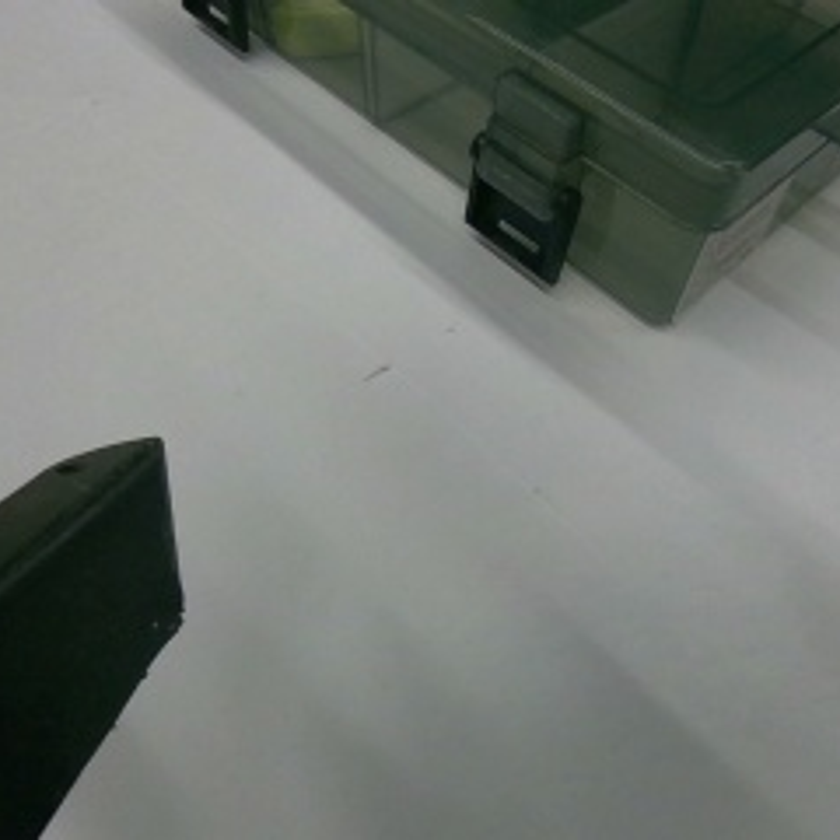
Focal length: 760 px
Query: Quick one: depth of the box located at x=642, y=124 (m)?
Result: 0.136 meters
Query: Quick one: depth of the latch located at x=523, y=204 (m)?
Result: 0.157 meters
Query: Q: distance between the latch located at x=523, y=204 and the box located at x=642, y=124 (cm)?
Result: 3.1 centimeters
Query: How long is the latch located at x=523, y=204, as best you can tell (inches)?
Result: 1.5 inches
